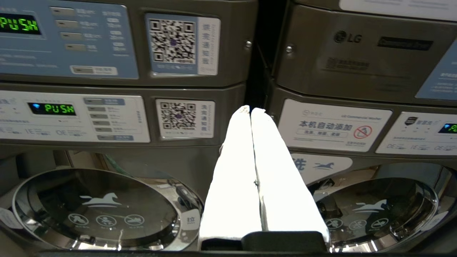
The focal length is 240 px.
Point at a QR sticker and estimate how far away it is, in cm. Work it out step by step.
Location: (172, 33)
Opposite edges: (150, 40), (195, 42)
Size in the image = √((195 - 150)² + (42 - 40)²) = 45 px
True size ≈ 6.2 cm
Distance from the camera = focal length · true size / size in the image = 240 · 6.2 / 45 = 33.1 cm
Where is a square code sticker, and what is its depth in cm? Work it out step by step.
Location: (186, 116)
Opposite edges: (157, 118), (213, 119)
Size in the image = √((213 - 157)² + (119 - 118)²) = 56 px
True size ≈ 10.0 cm
Distance from the camera = focal length · true size / size in the image = 240 · 10.0 / 56 = 42.9 cm
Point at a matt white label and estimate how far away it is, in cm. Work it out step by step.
Location: (318, 126)
Opposite edges: (279, 121), (379, 132)
Size in the image = √((379 - 279)² + (132 - 121)²) = 101 px
True size ≈ 19.1 cm
Distance from the camera = focal length · true size / size in the image = 240 · 19.1 / 101 = 45.4 cm
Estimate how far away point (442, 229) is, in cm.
81.0
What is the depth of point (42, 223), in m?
0.647
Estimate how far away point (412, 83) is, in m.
0.378
